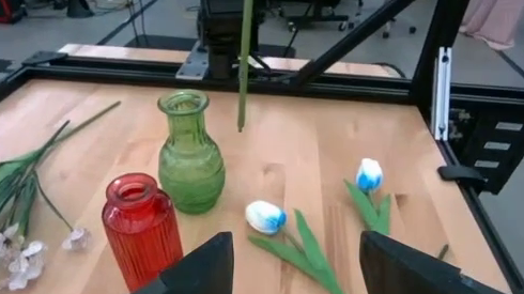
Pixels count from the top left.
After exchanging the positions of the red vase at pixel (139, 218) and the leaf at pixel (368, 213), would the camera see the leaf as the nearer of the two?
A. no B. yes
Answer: B
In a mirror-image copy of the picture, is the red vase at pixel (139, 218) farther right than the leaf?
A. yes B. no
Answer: A
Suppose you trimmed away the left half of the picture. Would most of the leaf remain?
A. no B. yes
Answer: B
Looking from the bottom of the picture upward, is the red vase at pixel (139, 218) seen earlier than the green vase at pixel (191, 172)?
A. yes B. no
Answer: A
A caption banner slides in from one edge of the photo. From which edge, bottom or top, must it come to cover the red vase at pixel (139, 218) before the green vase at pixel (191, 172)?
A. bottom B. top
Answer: A
